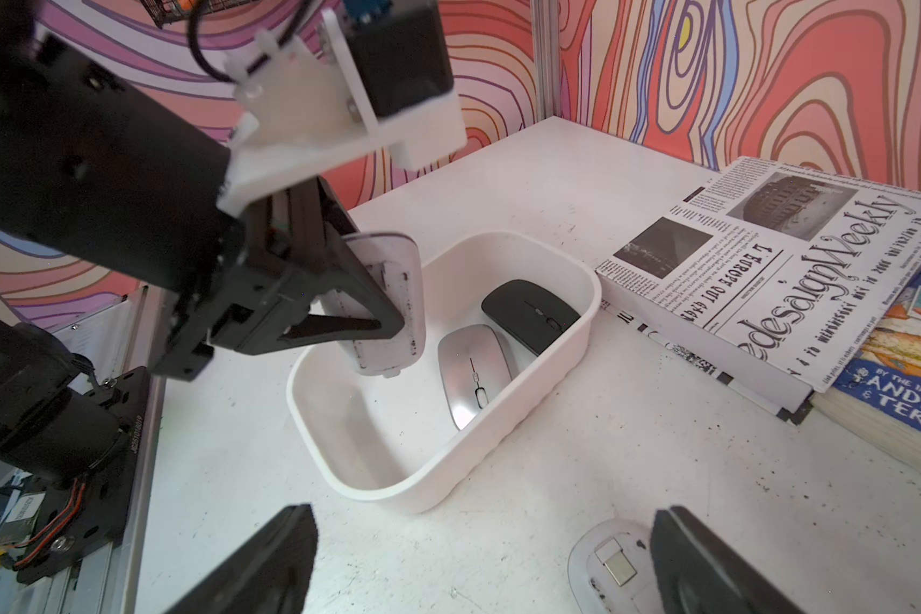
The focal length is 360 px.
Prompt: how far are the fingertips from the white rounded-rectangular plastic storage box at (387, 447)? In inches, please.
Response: 8.9 inches

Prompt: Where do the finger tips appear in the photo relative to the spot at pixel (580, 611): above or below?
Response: above

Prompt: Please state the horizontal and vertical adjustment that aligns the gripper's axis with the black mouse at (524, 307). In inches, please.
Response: right: 1.2 inches, down: 2.2 inches

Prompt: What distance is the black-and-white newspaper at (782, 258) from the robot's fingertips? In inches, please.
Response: 13.4 inches

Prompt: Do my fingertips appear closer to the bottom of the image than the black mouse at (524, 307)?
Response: yes

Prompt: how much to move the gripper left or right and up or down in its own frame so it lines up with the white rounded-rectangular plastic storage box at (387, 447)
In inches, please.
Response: left: 3.4 inches, down: 5.2 inches

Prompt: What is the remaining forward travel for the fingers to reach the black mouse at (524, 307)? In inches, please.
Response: 10.0 inches

